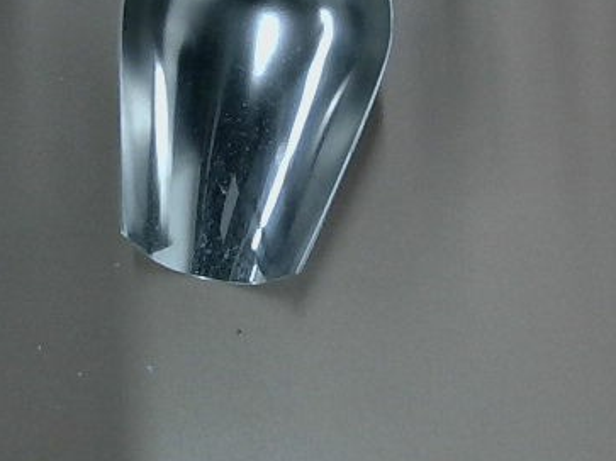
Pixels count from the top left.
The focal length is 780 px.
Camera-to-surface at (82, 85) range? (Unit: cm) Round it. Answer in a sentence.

I'd say 31 cm.

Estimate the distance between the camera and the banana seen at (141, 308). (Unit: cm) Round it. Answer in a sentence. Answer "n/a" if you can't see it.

n/a

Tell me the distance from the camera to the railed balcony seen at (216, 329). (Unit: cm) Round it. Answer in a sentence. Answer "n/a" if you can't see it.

n/a

